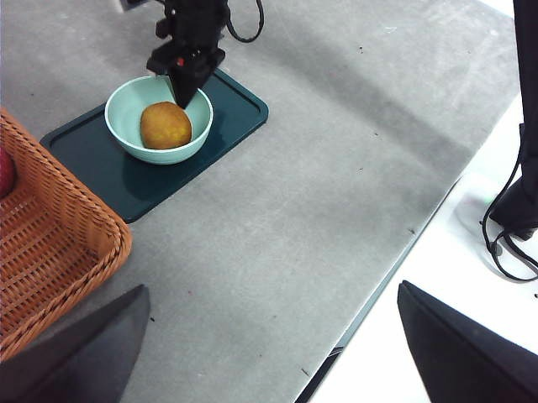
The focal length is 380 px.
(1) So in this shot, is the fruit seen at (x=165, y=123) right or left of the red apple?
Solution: right
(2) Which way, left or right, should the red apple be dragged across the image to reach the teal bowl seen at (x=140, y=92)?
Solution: right
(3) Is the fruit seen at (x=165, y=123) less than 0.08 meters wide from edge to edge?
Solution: yes
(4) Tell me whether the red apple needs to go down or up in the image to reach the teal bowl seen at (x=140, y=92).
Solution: up
